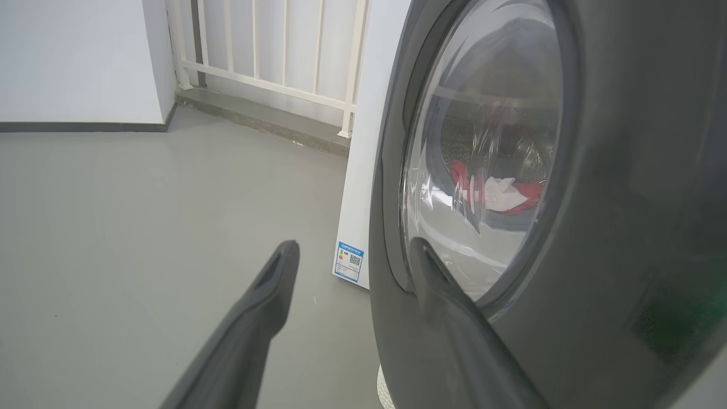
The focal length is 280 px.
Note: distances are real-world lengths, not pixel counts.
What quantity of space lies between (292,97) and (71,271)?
112.6 centimetres

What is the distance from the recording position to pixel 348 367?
568 millimetres

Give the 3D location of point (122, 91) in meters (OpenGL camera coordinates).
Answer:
(-1.121, 0.603, -1.226)

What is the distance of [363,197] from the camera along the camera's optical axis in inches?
22.83

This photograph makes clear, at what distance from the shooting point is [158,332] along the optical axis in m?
0.553

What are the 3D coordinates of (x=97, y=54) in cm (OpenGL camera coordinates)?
(-116.3, 72.6, -112.6)

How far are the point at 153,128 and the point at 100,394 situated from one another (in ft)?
4.398

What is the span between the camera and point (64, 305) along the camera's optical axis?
0.556m

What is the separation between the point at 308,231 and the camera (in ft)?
2.989

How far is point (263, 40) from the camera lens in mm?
1244

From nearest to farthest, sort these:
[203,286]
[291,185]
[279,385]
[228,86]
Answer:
1. [279,385]
2. [203,286]
3. [291,185]
4. [228,86]

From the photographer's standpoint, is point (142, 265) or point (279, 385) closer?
point (279, 385)

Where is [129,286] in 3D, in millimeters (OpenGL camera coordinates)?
(-550, -154, -630)

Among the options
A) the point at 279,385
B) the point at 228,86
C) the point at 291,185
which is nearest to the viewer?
the point at 279,385

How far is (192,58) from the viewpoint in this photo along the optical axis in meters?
1.418

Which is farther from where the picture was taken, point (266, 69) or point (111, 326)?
point (266, 69)

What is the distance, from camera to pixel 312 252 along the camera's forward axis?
83.6 centimetres

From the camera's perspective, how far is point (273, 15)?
117.6 cm

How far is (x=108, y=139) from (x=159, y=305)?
1.141m

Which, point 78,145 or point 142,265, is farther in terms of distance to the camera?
point 78,145

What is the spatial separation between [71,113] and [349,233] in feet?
5.080

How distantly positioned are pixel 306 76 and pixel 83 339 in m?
1.199

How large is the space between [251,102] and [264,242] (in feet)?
3.330
